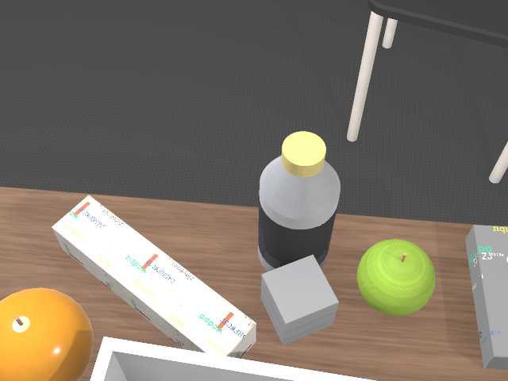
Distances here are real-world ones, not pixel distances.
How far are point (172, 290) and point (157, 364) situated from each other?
0.227ft

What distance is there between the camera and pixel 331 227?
50.0 centimetres

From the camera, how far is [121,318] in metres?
0.525

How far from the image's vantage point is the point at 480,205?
5.325 ft

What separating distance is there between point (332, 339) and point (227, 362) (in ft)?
0.389

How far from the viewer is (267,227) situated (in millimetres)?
493

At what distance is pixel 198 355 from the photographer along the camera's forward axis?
43.0 cm

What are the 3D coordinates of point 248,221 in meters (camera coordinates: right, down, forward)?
(-0.005, 0.028, 0.577)

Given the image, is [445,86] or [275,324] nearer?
[275,324]

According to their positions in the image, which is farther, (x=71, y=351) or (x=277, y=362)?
(x=277, y=362)

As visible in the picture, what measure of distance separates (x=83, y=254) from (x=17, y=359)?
4.19 inches

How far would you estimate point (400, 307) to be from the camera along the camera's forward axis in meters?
0.493

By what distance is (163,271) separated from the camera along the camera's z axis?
1.656ft

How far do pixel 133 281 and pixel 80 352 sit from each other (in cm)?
6.9

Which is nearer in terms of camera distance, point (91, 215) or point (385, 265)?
point (385, 265)

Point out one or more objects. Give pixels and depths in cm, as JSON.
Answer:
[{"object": "box", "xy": [153, 282], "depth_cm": 49.9}]

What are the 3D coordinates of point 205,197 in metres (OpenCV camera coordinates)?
(-0.123, 0.017, 1.633)

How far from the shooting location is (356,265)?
21.76 inches
